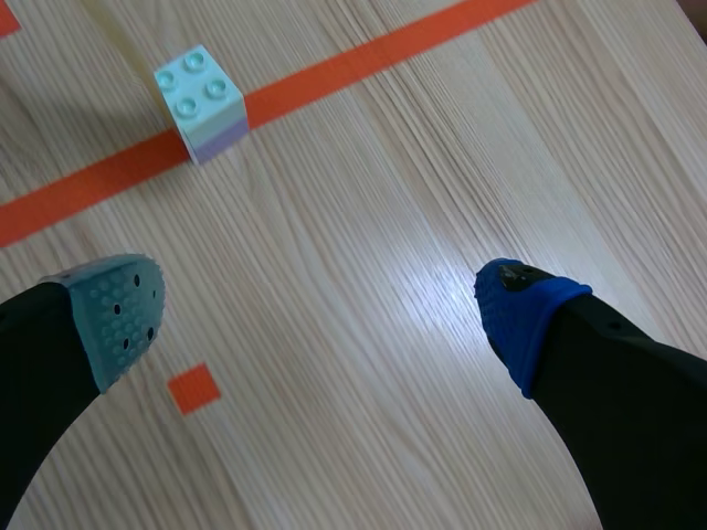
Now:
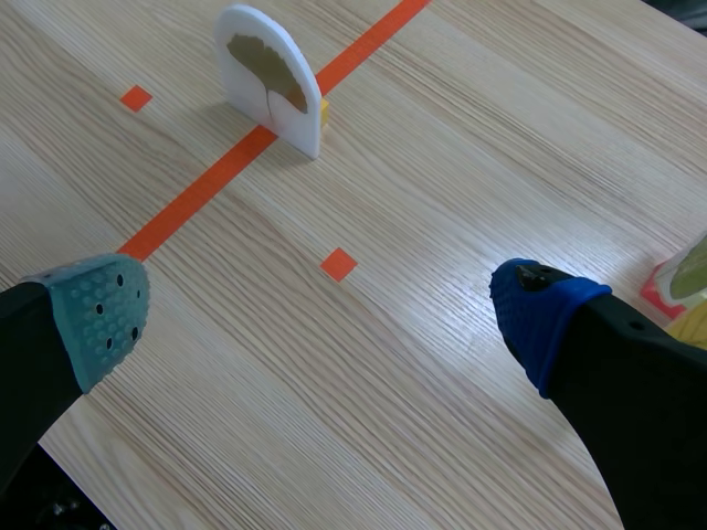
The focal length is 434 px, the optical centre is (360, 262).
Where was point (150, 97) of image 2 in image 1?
[17, 29]
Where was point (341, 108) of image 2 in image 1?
[292, 148]
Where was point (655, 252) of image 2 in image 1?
hidden
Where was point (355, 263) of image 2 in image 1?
[217, 394]
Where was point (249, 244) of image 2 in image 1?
hidden
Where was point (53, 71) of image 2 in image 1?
out of view
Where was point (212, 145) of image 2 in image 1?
[83, 141]
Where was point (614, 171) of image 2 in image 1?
hidden
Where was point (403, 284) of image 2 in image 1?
[272, 446]
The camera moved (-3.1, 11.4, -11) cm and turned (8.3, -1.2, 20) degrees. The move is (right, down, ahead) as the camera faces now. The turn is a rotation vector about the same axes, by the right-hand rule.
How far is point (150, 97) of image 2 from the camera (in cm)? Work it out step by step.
In image 1: (17, 29)
Lens distortion: small
Without the rotation = (17, 29) rotated by (-8.3, 1.2, -20) degrees = (1, 225)
Shift in x = 1 - 150 = -149 px
Pixels from centre = 1 - 360 = -359 px
Depth = (focal length * move right - pixels from centre * move ahead) / shift = (434 * (-3.1) - (-359) * (-11)) / (-149) = (-1345.4 - 3949) / (-149) = -5294.4 / (-149) = 35.5 cm
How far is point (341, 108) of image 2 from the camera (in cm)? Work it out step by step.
In image 1: (292, 148)
Lens distortion: small
Without the rotation = (292, 148) rotated by (-8.3, 1.2, -20) degrees = (279, 240)
Shift in y = 240 - 108 = 132 px
Pixels from centre = 240 - 262 = -22 px
Depth = (focal length * move down - pixels from centre * move ahead) / shift = (434 * 11.4 - (-22) * (-11)) / 132 = (4947.6 - 242) / 132 = 4705.6 / 132 = 35.6 cm
